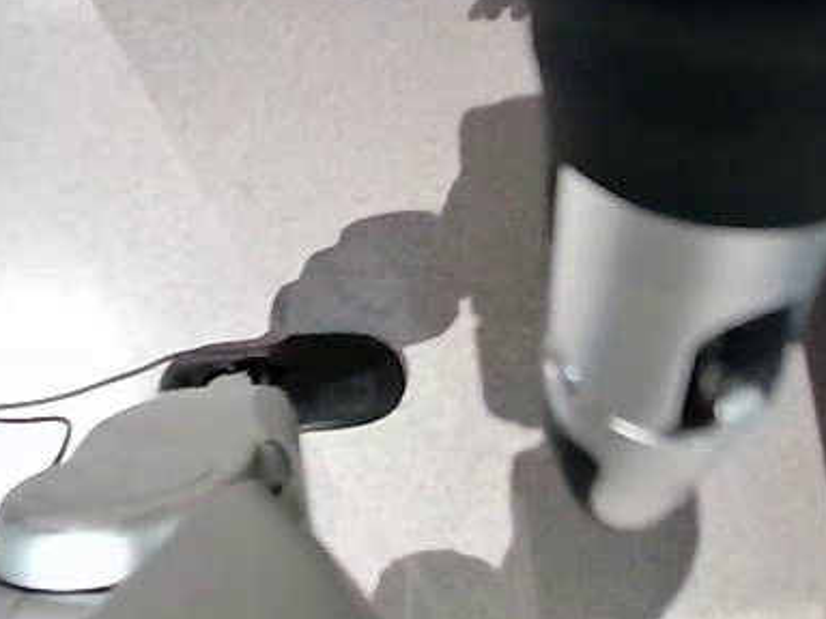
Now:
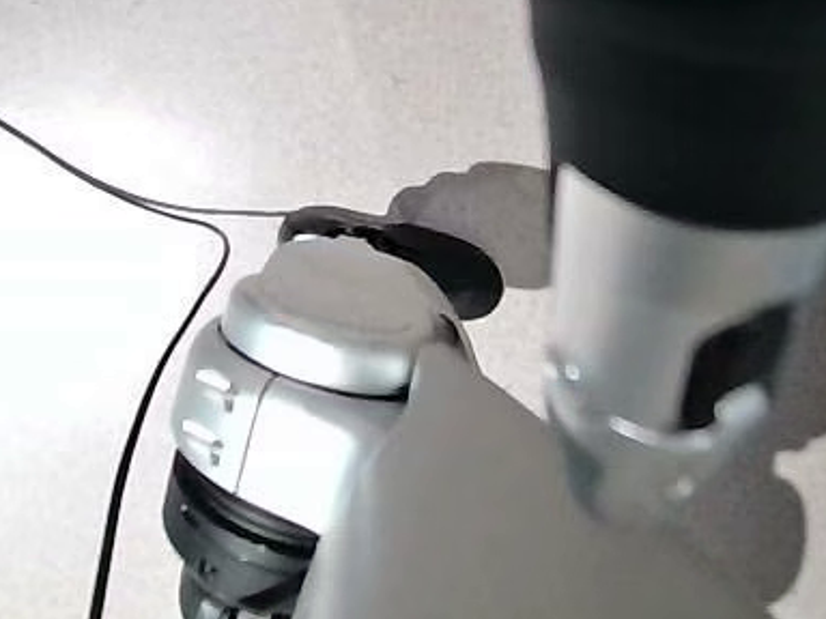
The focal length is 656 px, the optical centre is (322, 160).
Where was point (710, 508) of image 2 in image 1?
[682, 533]
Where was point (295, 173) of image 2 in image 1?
[161, 322]
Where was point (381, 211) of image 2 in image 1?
[262, 332]
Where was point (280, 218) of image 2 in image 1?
[152, 377]
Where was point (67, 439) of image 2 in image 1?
out of view
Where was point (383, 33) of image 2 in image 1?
[216, 147]
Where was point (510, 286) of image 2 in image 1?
[418, 367]
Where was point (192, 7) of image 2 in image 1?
[4, 179]
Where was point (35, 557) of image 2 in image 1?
out of view
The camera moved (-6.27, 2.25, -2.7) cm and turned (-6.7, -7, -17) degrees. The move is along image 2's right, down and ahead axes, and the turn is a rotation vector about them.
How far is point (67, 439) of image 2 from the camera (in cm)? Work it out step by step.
Same point in image 1: out of view, so can't triangulate
Depth ≈ 54.8 cm
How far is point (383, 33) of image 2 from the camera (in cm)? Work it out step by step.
Same point in image 1: (216, 147)
Lens distortion: small
With the camera's turn undone = (216, 147) rotated by (6.7, 7, 17) degrees = (315, 53)
Disparity in x = 315 - 383 = -68 px
Pixels from centre = 315 - 322 = -7 px
Depth = (focal length · move right - pixels from centre · move ahead) / disparity = (656 · (-6.27) - (-7) · (-2.7)) / (-68) = (-4113.12 - 18.9) / (-68) = -4132.02 / (-68) = 60.8 cm
